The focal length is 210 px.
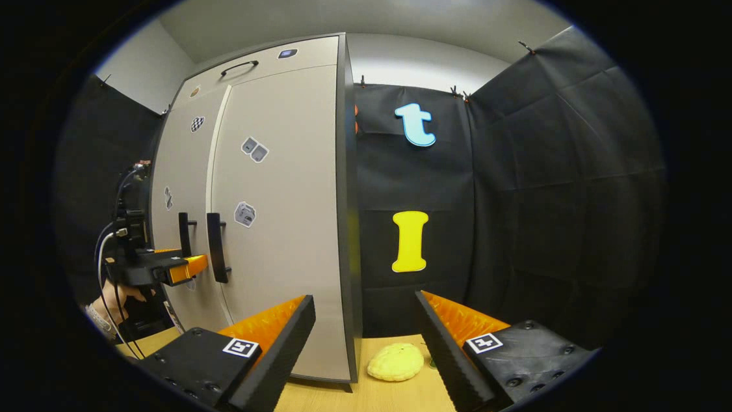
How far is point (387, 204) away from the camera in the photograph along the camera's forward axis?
0.90m

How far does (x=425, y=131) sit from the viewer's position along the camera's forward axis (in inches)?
36.18

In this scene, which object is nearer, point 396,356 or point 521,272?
point 396,356

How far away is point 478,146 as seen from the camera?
2.911 ft

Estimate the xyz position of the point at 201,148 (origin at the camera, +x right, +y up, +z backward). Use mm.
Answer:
(-334, 131, -305)

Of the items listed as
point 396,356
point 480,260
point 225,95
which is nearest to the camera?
point 225,95

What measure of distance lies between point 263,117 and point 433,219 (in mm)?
813

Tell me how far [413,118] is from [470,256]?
2.724 ft

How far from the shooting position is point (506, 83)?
0.61m

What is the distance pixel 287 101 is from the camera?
1.045 feet

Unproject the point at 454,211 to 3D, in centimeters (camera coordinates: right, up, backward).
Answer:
(41.9, -3.2, -91.0)

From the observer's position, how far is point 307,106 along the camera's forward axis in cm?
31.9

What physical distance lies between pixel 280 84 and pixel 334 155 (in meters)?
0.22

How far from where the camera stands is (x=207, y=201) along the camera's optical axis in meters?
0.30

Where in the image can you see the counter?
(357, 407)

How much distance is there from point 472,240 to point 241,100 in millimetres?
1079

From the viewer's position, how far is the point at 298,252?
1.033ft

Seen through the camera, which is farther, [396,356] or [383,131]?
[383,131]
